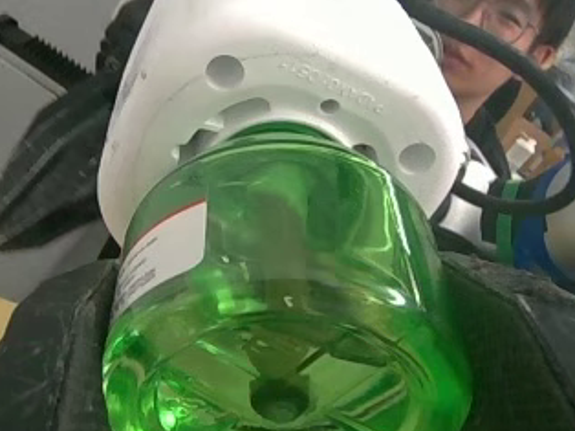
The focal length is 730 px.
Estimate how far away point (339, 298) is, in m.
0.076
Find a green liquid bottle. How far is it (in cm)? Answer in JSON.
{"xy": [284, 365], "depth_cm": 8.3}
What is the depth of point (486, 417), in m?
0.081
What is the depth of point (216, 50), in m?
0.106
